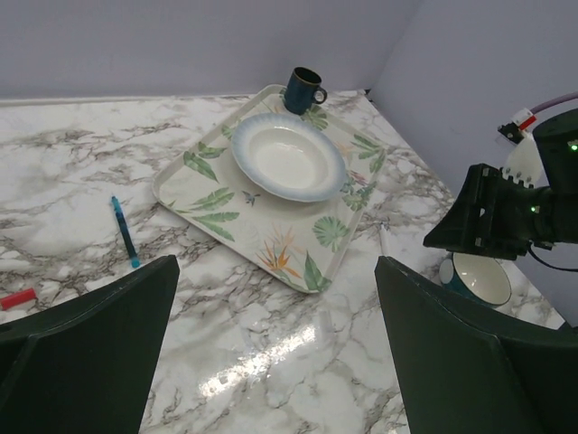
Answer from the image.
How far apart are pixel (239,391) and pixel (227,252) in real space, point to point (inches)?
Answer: Close to 7.4 inches.
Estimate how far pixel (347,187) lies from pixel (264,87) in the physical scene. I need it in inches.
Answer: About 12.1 inches.
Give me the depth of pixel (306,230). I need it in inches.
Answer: Approximately 22.8 inches.
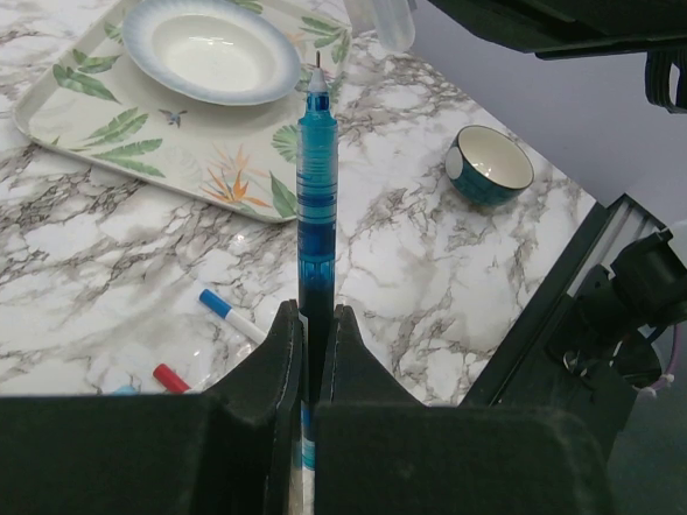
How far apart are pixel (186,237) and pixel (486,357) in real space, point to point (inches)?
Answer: Close to 13.1 inches.
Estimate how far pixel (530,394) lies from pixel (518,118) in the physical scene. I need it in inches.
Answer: About 20.4 inches.
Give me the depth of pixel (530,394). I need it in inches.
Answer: Approximately 18.8 inches.
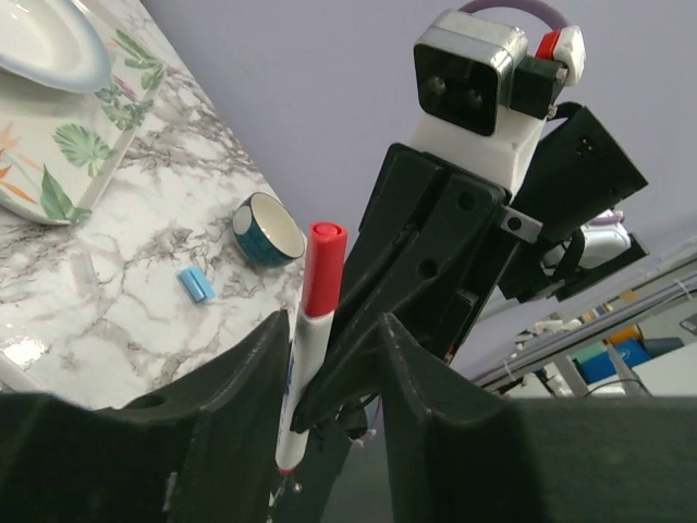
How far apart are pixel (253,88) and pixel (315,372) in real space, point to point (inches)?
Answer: Close to 31.4 inches.
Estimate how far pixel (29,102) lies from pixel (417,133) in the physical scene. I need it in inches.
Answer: About 17.2 inches.
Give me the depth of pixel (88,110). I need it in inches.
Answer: Approximately 19.7 inches.
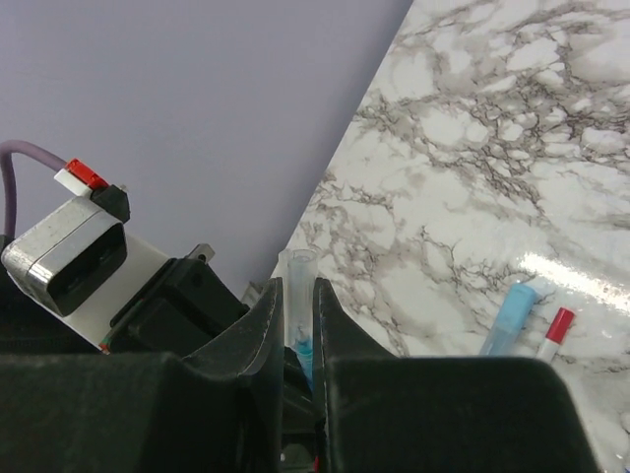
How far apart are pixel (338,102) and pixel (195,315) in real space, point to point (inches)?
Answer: Close to 22.0 inches.
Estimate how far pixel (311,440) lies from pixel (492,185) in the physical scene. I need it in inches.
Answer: About 13.7 inches.
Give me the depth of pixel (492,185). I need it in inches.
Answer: Approximately 17.0 inches.
